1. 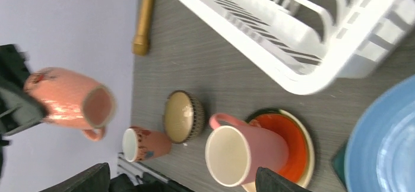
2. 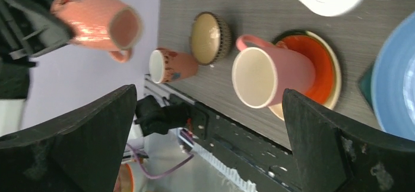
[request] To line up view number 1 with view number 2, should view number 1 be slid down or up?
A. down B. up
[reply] B.
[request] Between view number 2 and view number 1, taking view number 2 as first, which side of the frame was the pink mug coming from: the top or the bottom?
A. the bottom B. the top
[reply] B.
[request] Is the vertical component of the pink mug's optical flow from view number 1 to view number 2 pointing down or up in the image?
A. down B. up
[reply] B.
